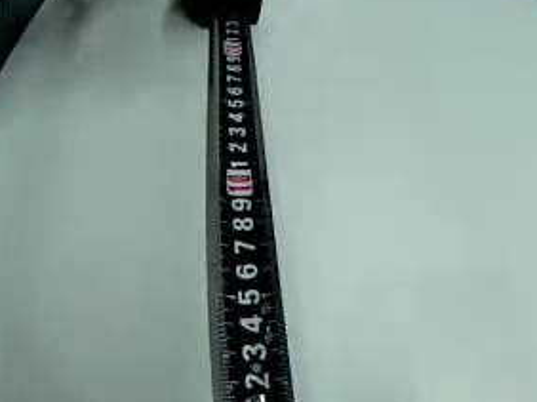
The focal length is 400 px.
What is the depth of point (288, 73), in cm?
21.9
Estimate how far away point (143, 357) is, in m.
0.142
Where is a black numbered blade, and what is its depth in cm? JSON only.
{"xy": [256, 401], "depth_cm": 12.6}
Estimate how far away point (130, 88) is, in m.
0.212
